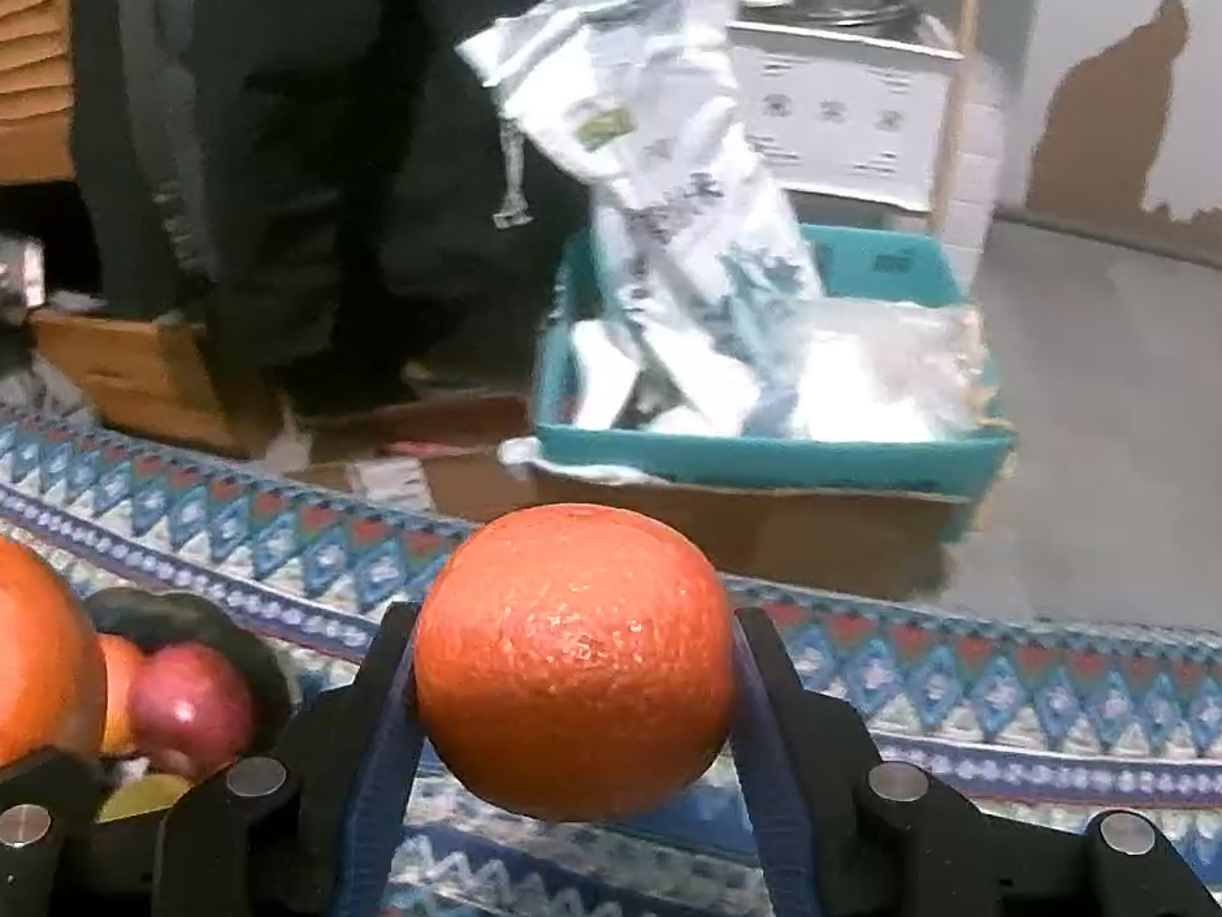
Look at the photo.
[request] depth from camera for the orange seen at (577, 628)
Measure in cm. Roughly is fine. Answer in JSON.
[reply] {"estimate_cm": 9}
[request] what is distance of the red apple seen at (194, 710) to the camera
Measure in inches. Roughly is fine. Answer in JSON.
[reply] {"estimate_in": 13}
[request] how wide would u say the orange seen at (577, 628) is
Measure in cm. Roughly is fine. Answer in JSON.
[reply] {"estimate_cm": 4}
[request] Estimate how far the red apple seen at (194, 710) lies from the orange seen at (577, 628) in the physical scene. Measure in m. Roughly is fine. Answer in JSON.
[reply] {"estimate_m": 0.31}
